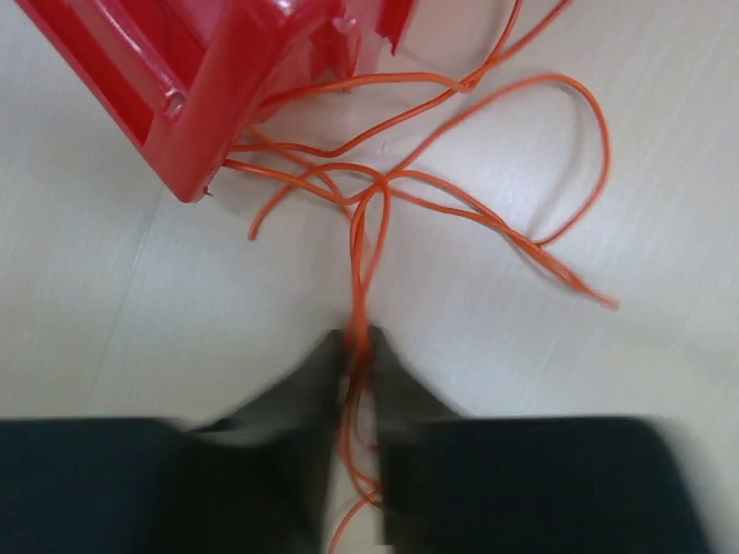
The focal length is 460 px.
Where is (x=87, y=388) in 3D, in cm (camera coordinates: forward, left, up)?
(15.1, 9.5, -3.6)

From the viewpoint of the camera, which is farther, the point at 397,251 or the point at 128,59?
the point at 397,251

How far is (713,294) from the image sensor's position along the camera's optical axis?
0.16m

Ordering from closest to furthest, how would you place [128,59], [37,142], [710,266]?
[128,59] → [37,142] → [710,266]

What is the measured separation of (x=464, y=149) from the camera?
5.58 inches

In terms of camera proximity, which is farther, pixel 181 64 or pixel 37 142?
pixel 37 142

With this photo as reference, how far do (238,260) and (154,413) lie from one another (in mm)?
62

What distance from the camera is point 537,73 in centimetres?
13.8

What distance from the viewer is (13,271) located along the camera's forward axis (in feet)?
0.47

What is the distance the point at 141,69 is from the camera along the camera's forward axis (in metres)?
0.09

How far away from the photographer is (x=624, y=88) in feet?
0.46

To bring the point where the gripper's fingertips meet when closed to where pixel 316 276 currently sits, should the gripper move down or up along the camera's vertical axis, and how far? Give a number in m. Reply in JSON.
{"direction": "up", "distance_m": 0.020}

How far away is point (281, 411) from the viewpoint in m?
0.08

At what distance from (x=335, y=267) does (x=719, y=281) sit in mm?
132

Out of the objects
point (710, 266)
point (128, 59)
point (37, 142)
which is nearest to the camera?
point (128, 59)

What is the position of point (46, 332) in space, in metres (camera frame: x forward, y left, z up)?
(0.147, 0.106, -0.017)

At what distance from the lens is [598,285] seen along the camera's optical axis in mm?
154

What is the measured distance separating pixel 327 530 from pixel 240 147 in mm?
108

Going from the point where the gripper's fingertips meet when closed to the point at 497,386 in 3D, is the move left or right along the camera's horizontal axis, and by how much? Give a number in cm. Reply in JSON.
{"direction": "right", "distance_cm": 4.9}

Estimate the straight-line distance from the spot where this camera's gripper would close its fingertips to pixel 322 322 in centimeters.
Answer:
1.2

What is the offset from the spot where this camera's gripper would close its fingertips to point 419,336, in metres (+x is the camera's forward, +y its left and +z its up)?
(0.005, -0.021, 0.000)

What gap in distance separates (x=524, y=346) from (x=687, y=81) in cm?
9.8

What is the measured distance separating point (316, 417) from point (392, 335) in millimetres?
75

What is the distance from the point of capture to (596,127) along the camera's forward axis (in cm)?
14.3

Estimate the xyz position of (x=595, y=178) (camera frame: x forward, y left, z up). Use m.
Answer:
(0.146, -0.072, 0.033)

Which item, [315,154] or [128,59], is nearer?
[128,59]

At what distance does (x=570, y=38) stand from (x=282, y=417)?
0.14 meters
